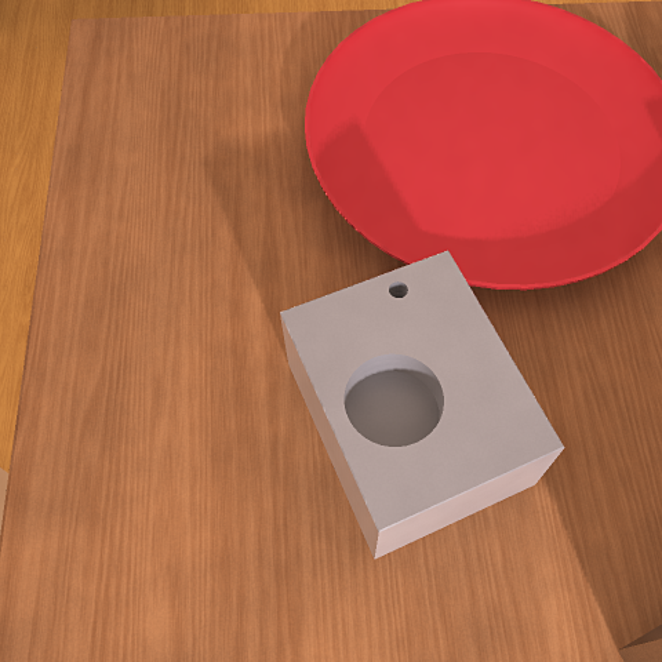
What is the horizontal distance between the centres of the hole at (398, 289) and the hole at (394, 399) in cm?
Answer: 5
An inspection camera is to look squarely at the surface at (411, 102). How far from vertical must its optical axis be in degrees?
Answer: 0
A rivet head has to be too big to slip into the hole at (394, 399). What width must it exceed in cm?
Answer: 4
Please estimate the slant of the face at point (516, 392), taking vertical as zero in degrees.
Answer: 90
